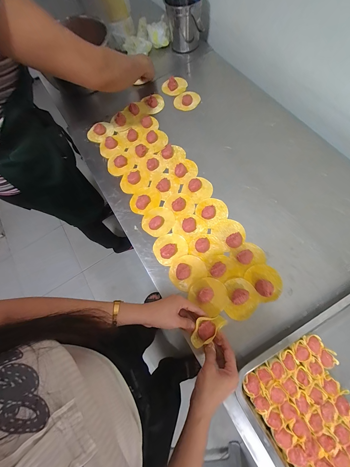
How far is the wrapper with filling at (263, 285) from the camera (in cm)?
46.3
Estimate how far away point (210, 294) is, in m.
0.454
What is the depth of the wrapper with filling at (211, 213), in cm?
53.9
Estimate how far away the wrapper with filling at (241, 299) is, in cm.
45.6
